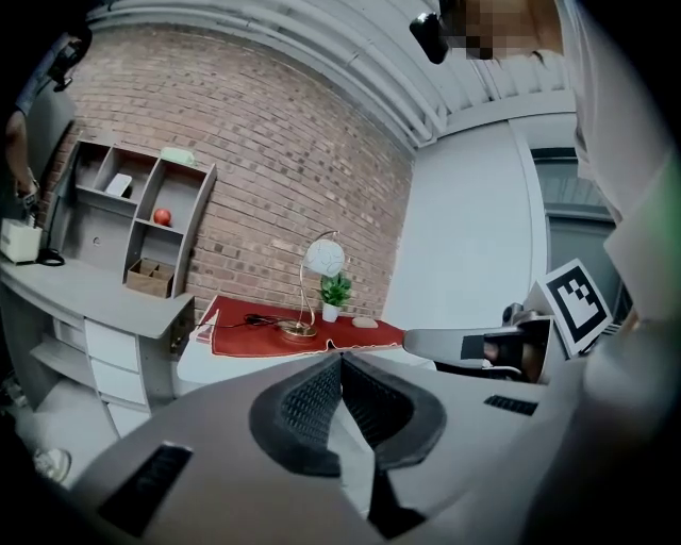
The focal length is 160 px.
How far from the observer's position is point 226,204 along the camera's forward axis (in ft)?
2.224

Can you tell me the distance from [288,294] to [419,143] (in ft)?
6.126

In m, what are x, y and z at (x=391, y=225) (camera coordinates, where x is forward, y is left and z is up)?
(1.373, -0.462, 0.432)

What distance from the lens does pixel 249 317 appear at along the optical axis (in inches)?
20.42

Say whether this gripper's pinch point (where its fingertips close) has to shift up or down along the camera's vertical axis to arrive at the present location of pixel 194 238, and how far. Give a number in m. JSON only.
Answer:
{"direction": "up", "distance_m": 0.218}

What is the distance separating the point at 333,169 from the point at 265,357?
1.129 meters

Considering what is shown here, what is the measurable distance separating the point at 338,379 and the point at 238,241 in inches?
33.83

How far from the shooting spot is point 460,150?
109.9 cm

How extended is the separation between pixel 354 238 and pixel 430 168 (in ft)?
3.841

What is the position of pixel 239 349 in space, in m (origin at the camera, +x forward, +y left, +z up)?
(0.339, 0.246, -0.190)

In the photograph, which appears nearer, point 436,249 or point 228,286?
point 228,286

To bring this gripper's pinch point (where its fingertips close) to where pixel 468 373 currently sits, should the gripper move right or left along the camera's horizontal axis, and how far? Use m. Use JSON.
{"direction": "right", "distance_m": 0.108}

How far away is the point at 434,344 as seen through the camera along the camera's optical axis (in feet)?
0.404

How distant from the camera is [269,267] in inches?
33.39

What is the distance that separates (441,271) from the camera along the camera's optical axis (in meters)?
1.099

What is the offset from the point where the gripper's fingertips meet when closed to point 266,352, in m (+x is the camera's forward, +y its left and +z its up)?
(0.261, 0.197, -0.154)

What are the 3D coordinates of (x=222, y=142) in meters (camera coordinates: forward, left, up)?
(0.597, 0.619, 0.698)

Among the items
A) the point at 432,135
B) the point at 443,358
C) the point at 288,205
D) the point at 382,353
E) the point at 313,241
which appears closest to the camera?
the point at 443,358

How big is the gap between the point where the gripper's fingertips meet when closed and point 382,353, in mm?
601

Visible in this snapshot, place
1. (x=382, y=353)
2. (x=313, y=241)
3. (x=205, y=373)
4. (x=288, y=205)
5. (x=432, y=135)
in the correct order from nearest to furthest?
(x=205, y=373) < (x=382, y=353) < (x=288, y=205) < (x=313, y=241) < (x=432, y=135)

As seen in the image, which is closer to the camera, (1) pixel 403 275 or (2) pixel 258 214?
(2) pixel 258 214

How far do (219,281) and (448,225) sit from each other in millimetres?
1602

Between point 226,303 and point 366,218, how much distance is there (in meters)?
1.079

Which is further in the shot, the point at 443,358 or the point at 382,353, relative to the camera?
the point at 382,353

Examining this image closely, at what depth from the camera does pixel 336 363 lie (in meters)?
0.095

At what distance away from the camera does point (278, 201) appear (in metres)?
0.827

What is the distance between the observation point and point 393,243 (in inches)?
55.60
